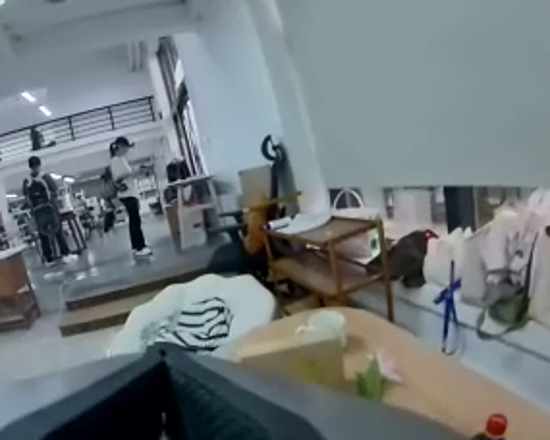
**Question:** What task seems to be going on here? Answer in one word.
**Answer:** Unclear

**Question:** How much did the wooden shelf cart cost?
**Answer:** Can't tell from the photo.

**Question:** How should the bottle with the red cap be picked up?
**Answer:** Grip gently, keep it upright.

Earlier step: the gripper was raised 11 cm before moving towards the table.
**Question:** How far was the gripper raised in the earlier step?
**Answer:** 11 cm

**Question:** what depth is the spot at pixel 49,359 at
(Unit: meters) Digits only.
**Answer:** 1.53

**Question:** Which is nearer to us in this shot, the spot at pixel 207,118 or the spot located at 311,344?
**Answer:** spot located at 311,344

